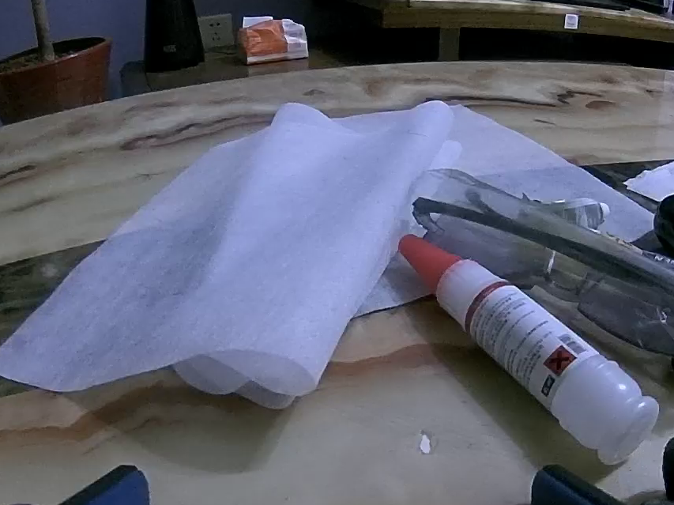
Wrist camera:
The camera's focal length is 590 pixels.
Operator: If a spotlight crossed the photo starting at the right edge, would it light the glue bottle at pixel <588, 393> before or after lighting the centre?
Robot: Before.
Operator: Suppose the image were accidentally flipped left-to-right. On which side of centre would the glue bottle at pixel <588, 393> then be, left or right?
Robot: Left.
